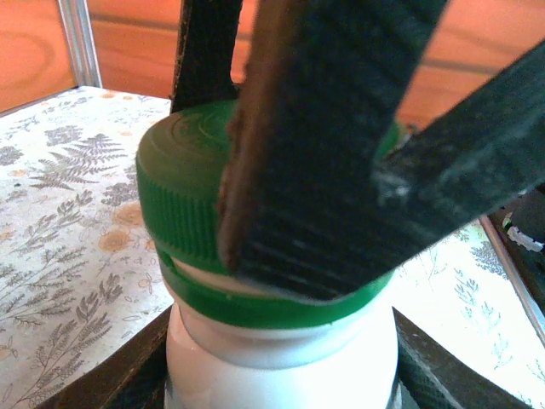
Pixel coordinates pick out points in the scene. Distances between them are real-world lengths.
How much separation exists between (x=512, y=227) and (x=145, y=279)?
384 mm

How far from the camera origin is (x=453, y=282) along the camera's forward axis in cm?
31.4

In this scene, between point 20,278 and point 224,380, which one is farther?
point 20,278

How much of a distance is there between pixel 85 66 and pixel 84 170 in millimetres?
402

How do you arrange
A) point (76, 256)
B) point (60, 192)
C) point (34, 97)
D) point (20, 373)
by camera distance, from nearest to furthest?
point (20, 373) → point (76, 256) → point (60, 192) → point (34, 97)

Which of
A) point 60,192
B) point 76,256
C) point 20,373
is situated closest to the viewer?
point 20,373

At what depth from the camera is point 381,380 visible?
0.220ft

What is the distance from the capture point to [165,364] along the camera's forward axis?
7.3 cm

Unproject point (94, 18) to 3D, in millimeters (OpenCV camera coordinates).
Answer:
(-354, -367, 650)

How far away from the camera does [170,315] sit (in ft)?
0.257

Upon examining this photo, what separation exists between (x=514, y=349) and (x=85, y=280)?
0.351 m

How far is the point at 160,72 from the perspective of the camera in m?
0.673

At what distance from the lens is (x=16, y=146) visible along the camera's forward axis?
44.4 cm

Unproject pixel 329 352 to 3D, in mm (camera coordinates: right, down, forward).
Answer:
(11, 28, 62)

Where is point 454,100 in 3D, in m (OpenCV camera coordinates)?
(0.330, -0.187, 0.600)

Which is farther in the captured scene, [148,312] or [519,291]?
[519,291]

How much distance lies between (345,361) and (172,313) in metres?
0.040

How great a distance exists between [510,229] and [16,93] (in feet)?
2.569

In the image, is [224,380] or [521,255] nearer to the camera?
[224,380]

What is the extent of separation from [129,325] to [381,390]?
225 millimetres

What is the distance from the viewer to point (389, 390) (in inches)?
2.73

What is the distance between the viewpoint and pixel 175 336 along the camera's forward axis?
0.070m

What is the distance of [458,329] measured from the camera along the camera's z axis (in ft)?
0.887
